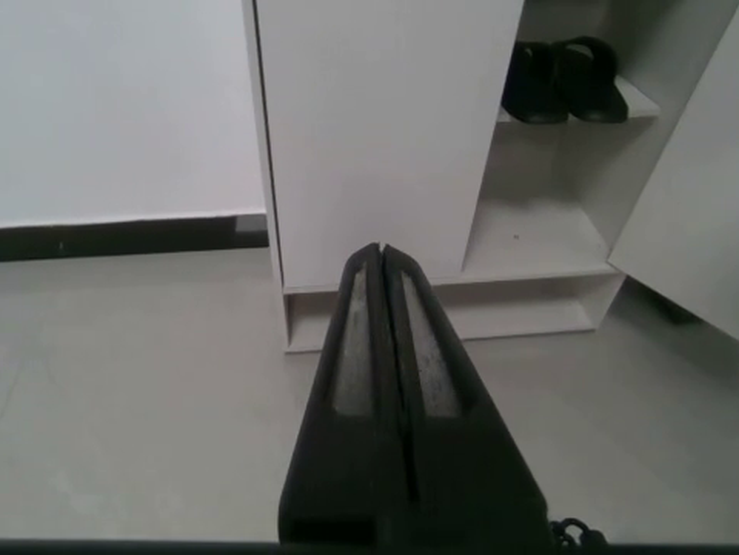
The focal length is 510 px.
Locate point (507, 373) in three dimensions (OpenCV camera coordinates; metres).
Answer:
(0.202, 0.143, 0.759)

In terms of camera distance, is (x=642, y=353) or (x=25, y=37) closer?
(x=25, y=37)

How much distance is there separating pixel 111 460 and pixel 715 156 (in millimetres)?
801

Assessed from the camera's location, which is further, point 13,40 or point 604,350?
point 604,350

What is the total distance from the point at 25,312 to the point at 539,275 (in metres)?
0.799

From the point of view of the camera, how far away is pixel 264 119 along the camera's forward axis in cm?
47.2

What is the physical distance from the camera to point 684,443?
0.703m

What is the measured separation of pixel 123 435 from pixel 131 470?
53 mm

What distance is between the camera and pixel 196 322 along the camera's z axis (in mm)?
788

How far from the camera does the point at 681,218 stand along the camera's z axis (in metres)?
0.625

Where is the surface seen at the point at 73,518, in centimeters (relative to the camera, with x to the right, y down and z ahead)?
(-36.0, 29.3, 58.6)

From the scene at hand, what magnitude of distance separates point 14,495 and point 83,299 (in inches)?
12.51

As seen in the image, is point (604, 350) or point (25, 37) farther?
point (604, 350)

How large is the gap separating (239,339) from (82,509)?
11.77 inches

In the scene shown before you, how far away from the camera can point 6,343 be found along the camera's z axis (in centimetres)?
74.3

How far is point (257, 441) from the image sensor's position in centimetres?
66.0

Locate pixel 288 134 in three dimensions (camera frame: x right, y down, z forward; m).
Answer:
(-0.080, -0.139, 0.491)

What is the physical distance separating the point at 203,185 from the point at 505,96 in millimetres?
489

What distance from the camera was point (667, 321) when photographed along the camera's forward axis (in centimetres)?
84.9

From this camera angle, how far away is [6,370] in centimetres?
71.1

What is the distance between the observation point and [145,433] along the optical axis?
655 mm
